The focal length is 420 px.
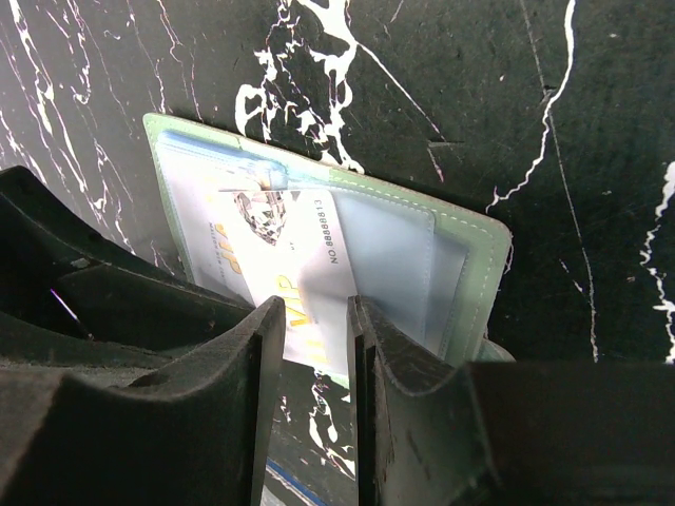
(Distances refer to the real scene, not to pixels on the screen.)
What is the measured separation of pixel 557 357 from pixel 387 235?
0.194 feet

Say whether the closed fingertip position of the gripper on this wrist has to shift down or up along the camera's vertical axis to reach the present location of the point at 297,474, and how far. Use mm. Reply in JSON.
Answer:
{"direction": "down", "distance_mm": 145}

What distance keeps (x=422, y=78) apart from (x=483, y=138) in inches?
0.83

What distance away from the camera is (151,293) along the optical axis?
0.576ft

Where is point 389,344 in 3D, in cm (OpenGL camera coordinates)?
(1.2, -2.0, -9.6)

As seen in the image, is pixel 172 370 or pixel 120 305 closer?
pixel 172 370

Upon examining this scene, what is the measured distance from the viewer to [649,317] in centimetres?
9.4

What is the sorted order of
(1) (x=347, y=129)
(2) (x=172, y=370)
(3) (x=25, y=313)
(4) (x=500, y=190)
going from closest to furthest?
(2) (x=172, y=370) < (4) (x=500, y=190) < (1) (x=347, y=129) < (3) (x=25, y=313)

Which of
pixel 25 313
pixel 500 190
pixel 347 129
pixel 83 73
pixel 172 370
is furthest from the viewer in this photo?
pixel 83 73

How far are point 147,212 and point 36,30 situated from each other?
4.36 inches

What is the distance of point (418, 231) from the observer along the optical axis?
0.12 metres

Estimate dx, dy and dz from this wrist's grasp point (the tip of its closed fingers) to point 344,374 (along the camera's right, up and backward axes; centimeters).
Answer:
(1.1, -3.5, -3.1)

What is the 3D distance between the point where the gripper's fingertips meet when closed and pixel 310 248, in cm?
2.0

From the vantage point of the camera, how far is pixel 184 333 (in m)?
0.19

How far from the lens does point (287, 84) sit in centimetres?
12.9

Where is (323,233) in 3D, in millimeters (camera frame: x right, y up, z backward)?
(-5, 8, -142)

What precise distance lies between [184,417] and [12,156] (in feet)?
1.47

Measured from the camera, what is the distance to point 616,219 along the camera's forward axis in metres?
0.09

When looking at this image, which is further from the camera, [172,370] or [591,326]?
[591,326]

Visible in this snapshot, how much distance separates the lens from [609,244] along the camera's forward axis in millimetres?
92

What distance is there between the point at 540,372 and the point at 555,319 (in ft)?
0.28

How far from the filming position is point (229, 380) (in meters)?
0.07

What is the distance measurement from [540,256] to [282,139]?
9.0 centimetres

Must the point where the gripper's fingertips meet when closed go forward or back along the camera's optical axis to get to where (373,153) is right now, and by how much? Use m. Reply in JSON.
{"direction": "back", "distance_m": 0.028}

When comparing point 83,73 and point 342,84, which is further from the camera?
point 83,73

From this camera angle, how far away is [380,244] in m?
0.13

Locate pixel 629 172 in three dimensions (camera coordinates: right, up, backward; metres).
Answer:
(0.059, 0.017, -0.083)
